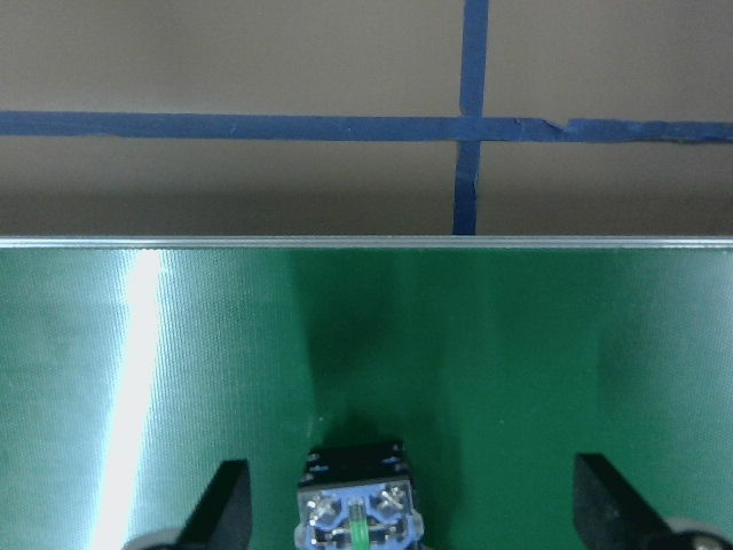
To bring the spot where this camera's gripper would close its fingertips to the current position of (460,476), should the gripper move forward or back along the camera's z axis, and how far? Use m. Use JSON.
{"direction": "forward", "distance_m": 0.021}

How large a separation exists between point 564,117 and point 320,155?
4.13 inches

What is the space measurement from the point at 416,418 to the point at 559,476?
5.3 centimetres

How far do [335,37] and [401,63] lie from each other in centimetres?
2.9

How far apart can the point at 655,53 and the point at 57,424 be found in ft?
0.88

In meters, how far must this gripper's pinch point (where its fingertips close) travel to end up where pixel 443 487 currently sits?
0.03

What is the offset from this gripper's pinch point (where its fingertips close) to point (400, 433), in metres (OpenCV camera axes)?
(-0.001, -0.005, 0.018)

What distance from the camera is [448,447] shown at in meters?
0.18

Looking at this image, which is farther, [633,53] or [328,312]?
[633,53]

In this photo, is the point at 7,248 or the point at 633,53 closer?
the point at 7,248

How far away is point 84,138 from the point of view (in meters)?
0.23

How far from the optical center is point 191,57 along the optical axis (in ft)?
0.72

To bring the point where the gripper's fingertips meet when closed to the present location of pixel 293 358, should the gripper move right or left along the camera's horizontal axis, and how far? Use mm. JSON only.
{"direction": "left", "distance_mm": 36}

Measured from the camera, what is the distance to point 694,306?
6.71 inches

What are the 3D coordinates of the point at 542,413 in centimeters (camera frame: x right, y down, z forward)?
(5.8, 4.6, 17.7)

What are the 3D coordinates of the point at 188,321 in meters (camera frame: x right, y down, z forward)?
(-0.058, 0.015, 0.171)

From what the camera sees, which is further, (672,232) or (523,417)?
(672,232)

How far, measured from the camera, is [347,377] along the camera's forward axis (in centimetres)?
17.5

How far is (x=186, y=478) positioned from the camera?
18.0 cm

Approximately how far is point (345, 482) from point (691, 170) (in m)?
0.20

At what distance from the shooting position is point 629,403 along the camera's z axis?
17.7cm

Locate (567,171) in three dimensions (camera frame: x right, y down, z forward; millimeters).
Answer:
(86, -45, 230)

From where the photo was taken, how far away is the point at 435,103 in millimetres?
225

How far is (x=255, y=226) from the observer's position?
0.23m

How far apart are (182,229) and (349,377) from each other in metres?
0.11
